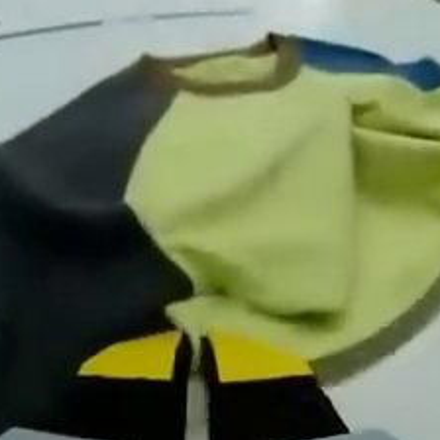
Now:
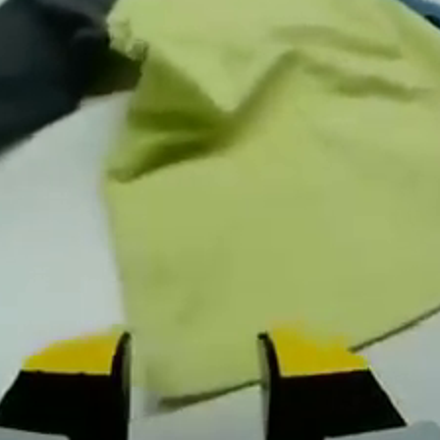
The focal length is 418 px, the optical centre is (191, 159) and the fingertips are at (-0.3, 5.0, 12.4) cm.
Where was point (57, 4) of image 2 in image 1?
[34, 190]
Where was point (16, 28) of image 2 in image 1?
out of view
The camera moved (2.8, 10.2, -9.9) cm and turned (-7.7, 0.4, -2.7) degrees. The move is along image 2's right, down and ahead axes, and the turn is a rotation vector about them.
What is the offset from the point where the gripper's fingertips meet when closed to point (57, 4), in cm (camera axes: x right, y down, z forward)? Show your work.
Match in image 1: (34, 190)
Lens distortion: too large to triangulate
Depth ≈ 28.6 cm
Right of the camera ≈ -10.0 cm
Down from the camera ≈ -11.5 cm
From the fingertips = (right, down, depth) − fingertips = (-10.0, -11.5, 28.6) − (-0.3, 5.0, 12.4) = (-9.7, -16.5, 16.2) cm
Between the fingers? no
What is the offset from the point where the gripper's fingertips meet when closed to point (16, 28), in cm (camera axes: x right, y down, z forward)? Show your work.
Match in image 1: out of view, so can't triangulate
Depth ≈ 27.1 cm
Right of the camera ≈ -12.6 cm
Down from the camera ≈ -9.4 cm
From the fingertips = (right, down, depth) − fingertips = (-12.6, -9.4, 27.1) − (-0.3, 5.0, 12.4) = (-12.3, -14.4, 14.7) cm
Between the fingers? no
